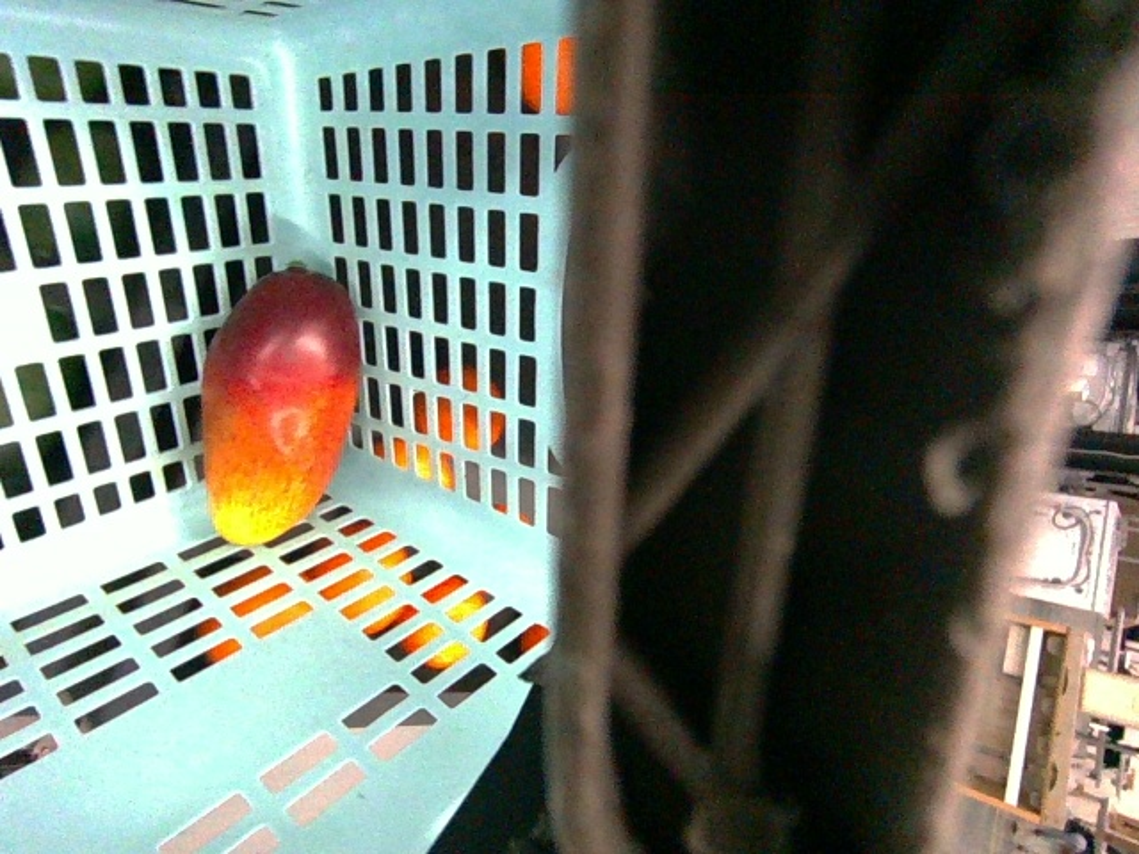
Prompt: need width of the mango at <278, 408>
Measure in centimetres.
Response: 5.9 centimetres

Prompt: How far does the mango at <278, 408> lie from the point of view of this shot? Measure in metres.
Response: 0.278 metres

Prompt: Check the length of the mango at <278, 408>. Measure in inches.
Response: 4.3 inches

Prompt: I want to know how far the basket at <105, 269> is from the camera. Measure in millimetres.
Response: 253 millimetres

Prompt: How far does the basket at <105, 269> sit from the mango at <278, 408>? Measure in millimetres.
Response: 76 millimetres

